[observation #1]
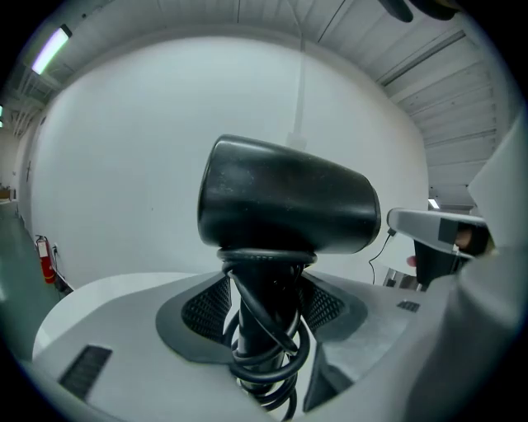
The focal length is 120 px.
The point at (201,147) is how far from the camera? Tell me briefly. The depth is 16.5 inches.
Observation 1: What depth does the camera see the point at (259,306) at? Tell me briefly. The point at (259,306) sits about 3.2 inches away.
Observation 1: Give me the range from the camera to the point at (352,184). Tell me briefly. I'd estimate 3.4 inches.
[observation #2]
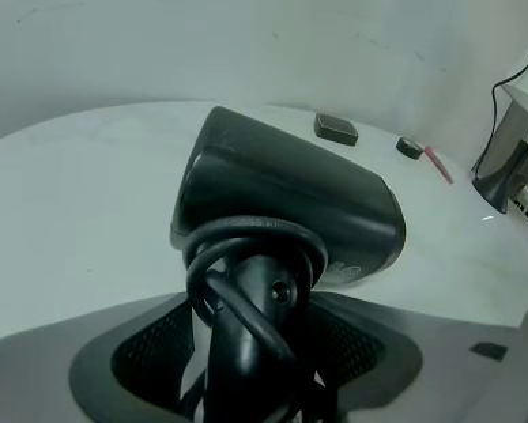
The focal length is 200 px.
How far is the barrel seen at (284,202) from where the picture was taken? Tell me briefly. Roughly 4.2 inches from the viewpoint.
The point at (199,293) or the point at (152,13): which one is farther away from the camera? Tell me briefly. The point at (152,13) is further away.
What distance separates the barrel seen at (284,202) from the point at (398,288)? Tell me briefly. Straight line: 5.2 inches.
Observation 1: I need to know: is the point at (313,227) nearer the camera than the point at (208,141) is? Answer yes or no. yes
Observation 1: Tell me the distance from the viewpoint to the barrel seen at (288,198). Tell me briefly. I'd estimate 3.0 inches.
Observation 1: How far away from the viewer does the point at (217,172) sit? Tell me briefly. 2.8 inches from the camera.
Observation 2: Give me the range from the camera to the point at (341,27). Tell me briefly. It's roughly 10.6 inches from the lens.
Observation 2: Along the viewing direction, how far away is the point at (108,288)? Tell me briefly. Estimated at 4.3 inches.
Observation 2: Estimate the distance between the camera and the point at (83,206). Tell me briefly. About 5.5 inches from the camera.
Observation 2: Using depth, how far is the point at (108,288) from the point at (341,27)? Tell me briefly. Around 18.4 inches.
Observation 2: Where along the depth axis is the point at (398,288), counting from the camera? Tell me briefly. About 6.0 inches from the camera.
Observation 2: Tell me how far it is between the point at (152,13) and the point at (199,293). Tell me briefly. roughly 14.5 inches
